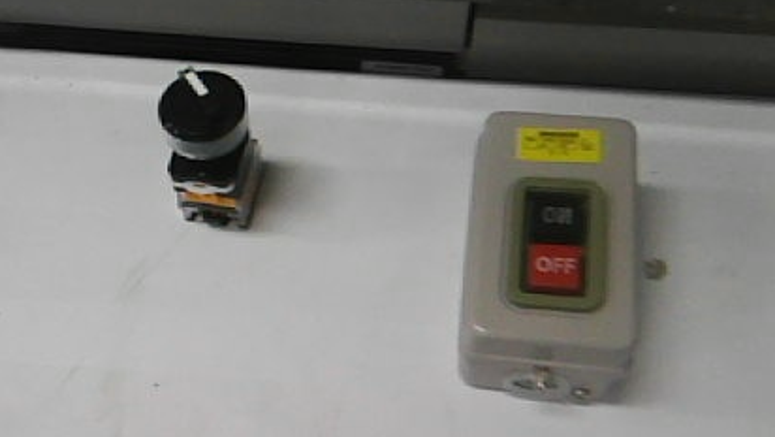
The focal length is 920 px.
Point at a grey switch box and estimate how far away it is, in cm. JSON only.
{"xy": [548, 328], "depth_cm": 31.5}
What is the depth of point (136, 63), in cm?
45.3
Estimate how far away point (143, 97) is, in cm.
44.2
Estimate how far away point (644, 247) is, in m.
0.383
